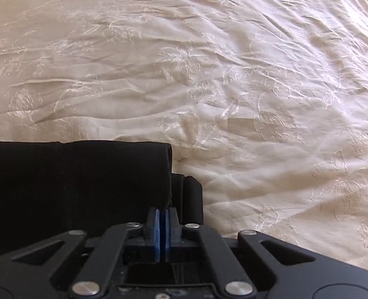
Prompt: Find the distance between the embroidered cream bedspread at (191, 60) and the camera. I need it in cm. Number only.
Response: 35.4

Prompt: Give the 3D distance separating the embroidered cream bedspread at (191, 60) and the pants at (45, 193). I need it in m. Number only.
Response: 0.263

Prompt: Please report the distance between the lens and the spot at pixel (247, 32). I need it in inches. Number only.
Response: 16.4

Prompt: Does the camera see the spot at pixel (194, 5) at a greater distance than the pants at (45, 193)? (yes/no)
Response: Yes

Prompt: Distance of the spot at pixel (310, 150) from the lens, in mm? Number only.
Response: 267

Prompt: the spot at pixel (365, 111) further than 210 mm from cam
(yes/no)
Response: Yes

